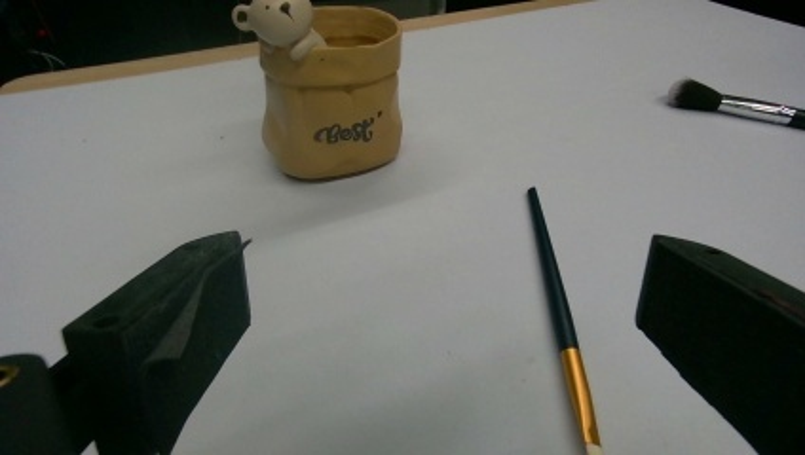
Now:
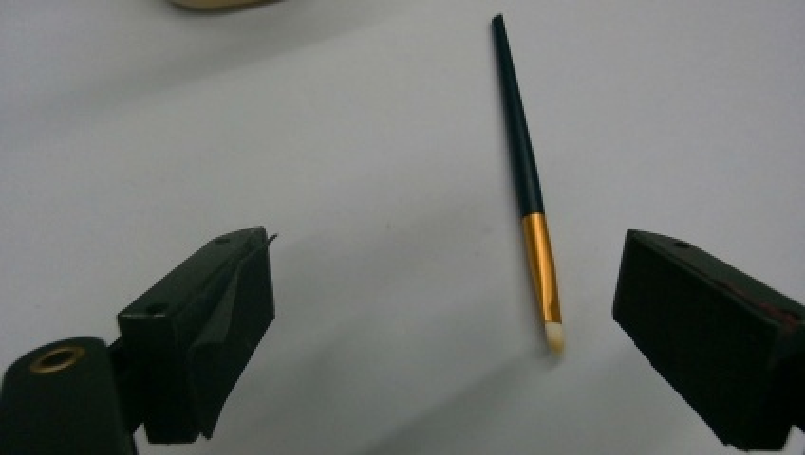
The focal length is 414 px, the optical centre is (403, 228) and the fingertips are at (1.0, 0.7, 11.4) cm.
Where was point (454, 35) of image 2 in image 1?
[497, 203]
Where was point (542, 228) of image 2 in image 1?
[577, 361]
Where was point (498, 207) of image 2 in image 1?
[539, 344]
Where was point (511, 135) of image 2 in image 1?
[547, 285]
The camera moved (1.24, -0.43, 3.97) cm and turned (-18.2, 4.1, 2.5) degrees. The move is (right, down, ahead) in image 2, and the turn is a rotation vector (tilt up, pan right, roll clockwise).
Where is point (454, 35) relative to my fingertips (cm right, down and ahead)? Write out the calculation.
Match in image 1: (497, 203)
Lens distortion: small
Without the rotation = (497, 203) rotated by (18.2, -4.1, -2.5) degrees = (468, 61)
Shift in y = 61 - 35 = 26 px
Pixels from centre = 61 - 228 = -167 px
Depth = (focal length * move down - pixels from centre * move ahead) / shift = (414 * (-0.43) - (-167) * 3.97) / 26 = (-178.02 - (-662.99)) / 26 = 484.97 / 26 = 18.7 cm
Right of the camera = (x - centre x) * depth / focal length = (454 - 403) * 18.7 / 414 = 2.3 cm
Down from the camera = (y - centre y) * depth / focal length = (35 - 228) * 18.7 / 414 = -8.7 cm
From the fingertips = (right, down, depth) - fingertips = (2.3, -8.7, 18.7) - (1.0, 0.7, 11.4) = (1.3, -9.4, 7.3) cm
Between the fingers? no
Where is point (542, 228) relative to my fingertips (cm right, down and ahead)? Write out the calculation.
Match in image 1: (577, 361)
Lens distortion: small, but the shift is too small to rely on once the turn is undone
Depth: about 13.4 cm
Right of the camera = (x - centre x) * depth / focal length = (542 - 403) * 13.4 / 414 = 4.5 cm
Down from the camera = (y - centre y) * depth / focal length = (228 - 228) * 13.4 / 414 = 0.0 cm
From the fingertips = (right, down, depth) - fingertips = (4.5, 0.0, 13.4) - (1.0, 0.7, 11.4) = (3.5, -0.7, 2.0) cm
Between the fingers? no
